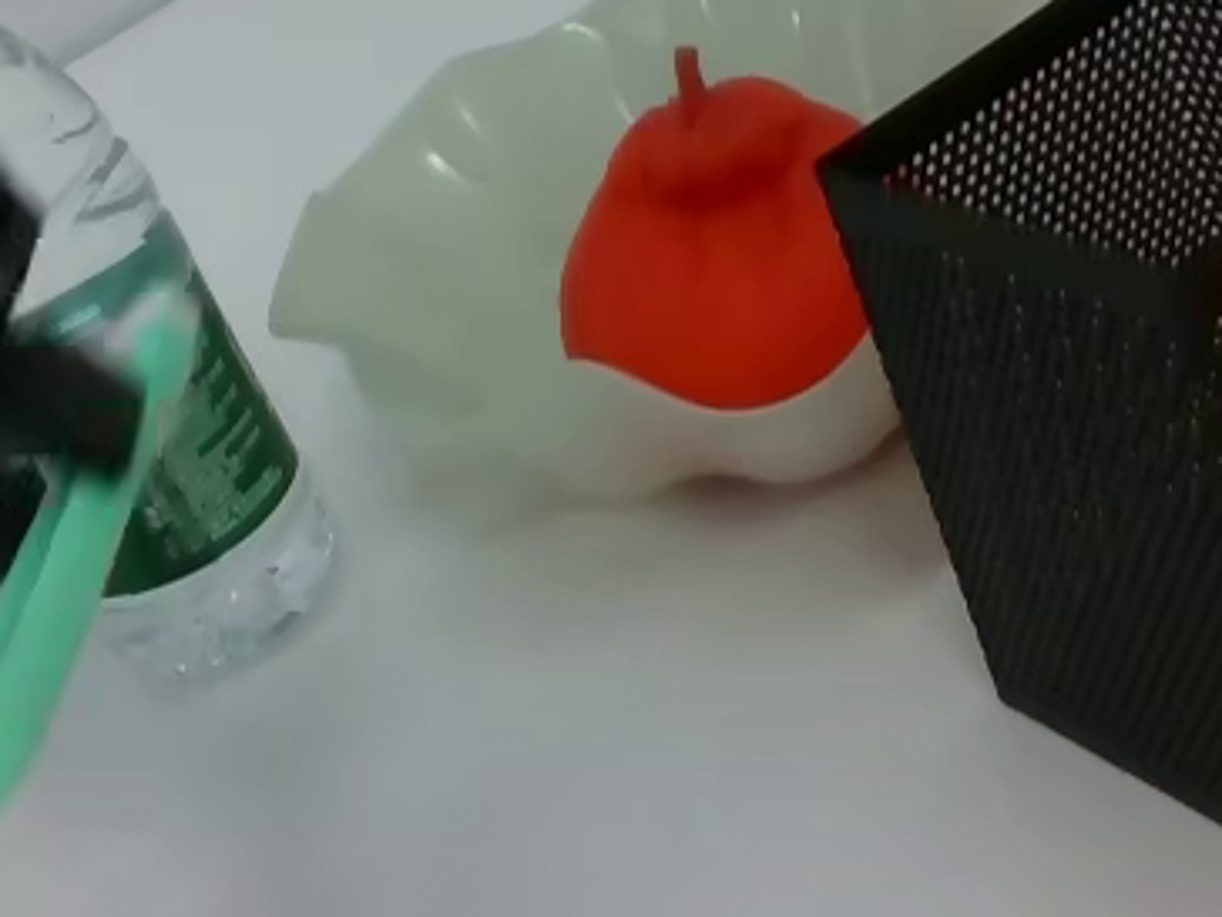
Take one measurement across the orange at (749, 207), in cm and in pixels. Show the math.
Actual size ≈ 6.9 cm
Endpoints: (676, 399), (794, 92)
Size in pixels = √((794 − 676)² + (399 − 92)²) = 329 px
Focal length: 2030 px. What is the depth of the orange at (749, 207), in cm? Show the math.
Depth = focal length × actual size ÷ size in pixels = 2030 × 6.9 ÷ 329 = 42.6 cm
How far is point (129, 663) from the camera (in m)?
0.46
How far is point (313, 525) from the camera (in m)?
0.45
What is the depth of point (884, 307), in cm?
30.5
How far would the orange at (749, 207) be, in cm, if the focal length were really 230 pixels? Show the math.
Depth = focal length × actual size ÷ size in pixels = 230 × 6.9 ÷ 329 = 4.8 cm
